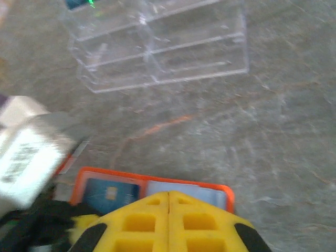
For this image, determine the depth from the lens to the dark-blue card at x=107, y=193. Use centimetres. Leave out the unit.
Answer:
19.1
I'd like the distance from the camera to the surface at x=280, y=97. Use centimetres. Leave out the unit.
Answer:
17.5
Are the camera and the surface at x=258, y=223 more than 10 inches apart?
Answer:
no
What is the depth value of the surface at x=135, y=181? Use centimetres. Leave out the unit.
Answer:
18.9
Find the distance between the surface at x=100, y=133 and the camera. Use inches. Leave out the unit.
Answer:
9.7
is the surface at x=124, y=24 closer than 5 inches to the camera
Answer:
no
